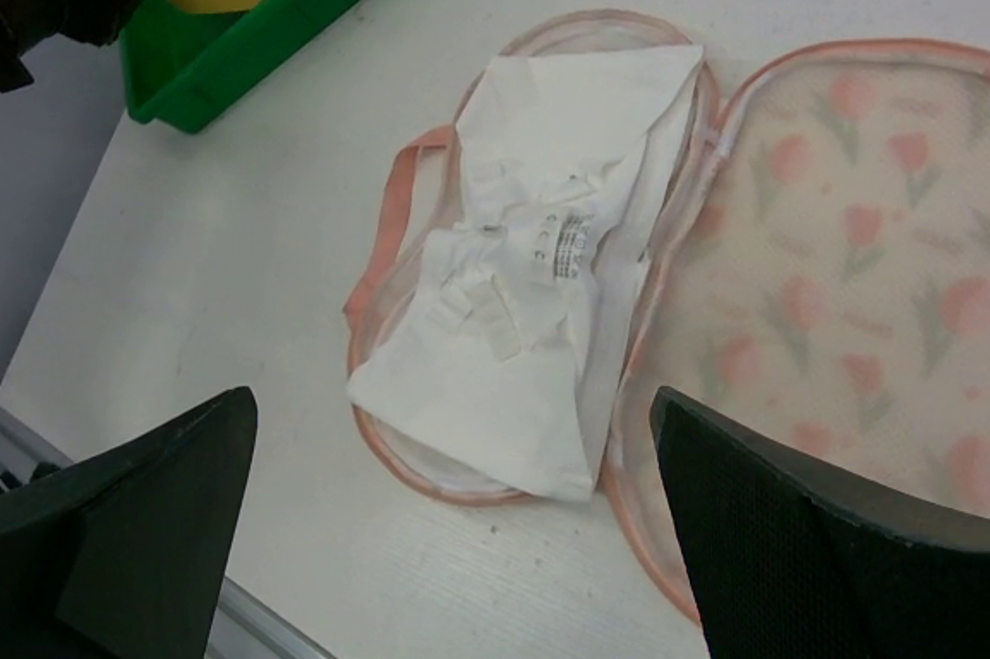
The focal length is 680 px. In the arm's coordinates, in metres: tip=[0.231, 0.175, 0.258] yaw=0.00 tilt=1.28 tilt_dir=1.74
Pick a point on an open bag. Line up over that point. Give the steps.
Open bag: at (853, 272)
Going straight down, the gripper lands at: (688, 478)
Gap right in the image ≈ 0.094 m
Gap up in the image ≈ 0.097 m
Image right, in the arm's axes = (cos(yaw), sin(yaw)) = (cos(0.00), sin(0.00)) = (1.000, 0.000)
Image up, in the arm's axes = (-sin(yaw), cos(yaw)) = (0.000, 1.000)
Move = gap right * image right + gap up * image up = 0.094 * (1.000, 0.000) + 0.097 * (0.000, 1.000) = (0.094, 0.097) m
Target = tip + move = (0.231, 0.175) + (0.094, 0.097) = (0.325, 0.272) m
Distance to move = sqrt(0.094^2 + 0.097^2) = 0.135 m
Lined up to begin with (within 0.02 m)? 0.135 >= 0.02, so no
